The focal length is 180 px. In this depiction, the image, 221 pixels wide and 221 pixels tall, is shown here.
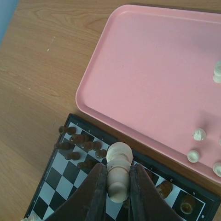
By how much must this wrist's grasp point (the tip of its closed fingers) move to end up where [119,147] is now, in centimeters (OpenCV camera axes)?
(0.1, -1.1, 1.8)

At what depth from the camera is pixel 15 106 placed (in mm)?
470

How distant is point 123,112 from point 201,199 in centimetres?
17.1

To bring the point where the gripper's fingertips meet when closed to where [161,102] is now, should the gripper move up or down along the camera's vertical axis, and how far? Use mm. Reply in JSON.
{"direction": "up", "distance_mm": 47}

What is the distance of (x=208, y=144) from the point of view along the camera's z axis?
0.798 feet

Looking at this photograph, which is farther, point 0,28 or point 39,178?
point 0,28

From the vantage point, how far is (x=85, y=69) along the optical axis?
0.378 m

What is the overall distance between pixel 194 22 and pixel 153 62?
0.289 ft

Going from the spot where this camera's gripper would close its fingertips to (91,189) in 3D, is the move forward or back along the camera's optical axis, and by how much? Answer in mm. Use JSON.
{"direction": "back", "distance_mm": 30}

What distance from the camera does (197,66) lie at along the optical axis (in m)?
0.267

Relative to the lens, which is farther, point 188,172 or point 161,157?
point 161,157

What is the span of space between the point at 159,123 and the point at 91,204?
0.241 metres

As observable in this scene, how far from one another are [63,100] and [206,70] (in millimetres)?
278

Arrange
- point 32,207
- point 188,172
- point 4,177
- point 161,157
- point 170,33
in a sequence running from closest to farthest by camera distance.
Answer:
point 188,172 < point 161,157 < point 170,33 < point 32,207 < point 4,177

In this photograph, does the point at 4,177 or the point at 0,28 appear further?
the point at 0,28

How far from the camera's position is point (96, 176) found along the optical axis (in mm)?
75

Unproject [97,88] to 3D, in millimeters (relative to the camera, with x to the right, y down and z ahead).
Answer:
(-24, -42, 352)

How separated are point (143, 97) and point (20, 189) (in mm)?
344

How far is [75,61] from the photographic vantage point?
39.4 cm

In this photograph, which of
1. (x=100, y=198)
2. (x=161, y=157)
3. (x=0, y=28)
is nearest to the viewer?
(x=100, y=198)

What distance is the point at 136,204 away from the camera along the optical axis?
59 millimetres

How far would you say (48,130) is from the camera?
399mm

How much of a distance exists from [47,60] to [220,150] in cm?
40.3

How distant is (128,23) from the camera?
0.342 meters

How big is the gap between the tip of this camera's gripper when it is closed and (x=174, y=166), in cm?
19.5

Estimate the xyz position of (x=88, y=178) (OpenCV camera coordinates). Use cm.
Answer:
(-0.9, 2.8, 7.5)

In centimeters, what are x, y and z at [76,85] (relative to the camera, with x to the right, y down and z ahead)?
(-7.0, -5.2, 38.1)
